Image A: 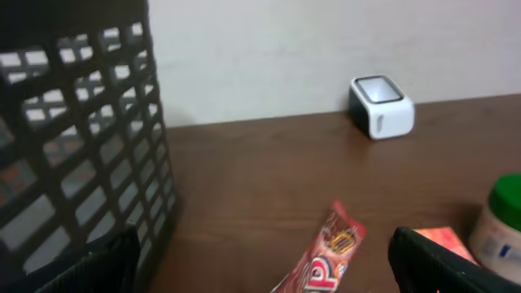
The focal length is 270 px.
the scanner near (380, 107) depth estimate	47 centimeters
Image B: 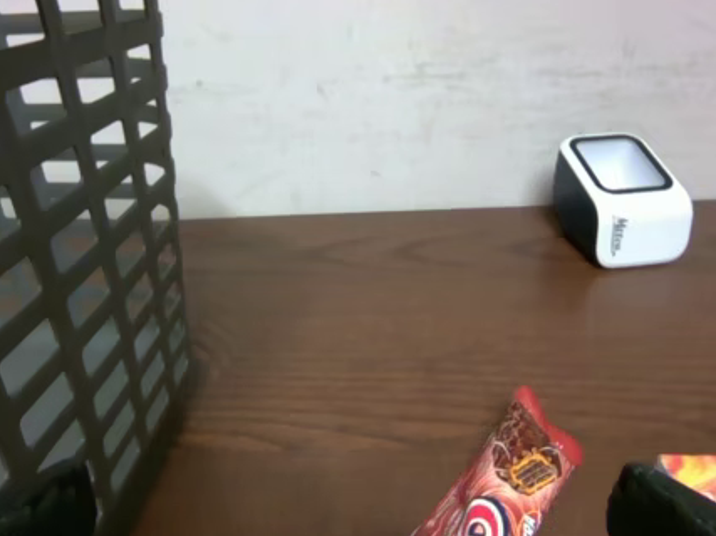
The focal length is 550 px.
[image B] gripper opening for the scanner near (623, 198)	12 centimeters
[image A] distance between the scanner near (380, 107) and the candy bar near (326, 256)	31 centimeters
